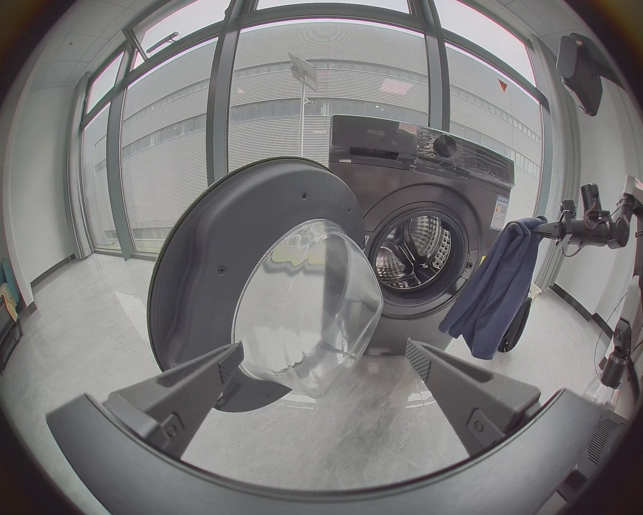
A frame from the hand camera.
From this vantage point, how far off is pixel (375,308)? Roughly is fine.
13 inches
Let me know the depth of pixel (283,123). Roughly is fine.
38 inches
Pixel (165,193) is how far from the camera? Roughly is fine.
44 inches
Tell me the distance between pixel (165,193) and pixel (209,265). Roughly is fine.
66 inches
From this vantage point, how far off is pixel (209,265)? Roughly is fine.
5 inches
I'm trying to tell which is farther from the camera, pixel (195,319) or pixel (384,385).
Pixel (384,385)
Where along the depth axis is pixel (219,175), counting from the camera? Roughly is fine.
40 inches
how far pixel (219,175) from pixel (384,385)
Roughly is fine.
59 inches
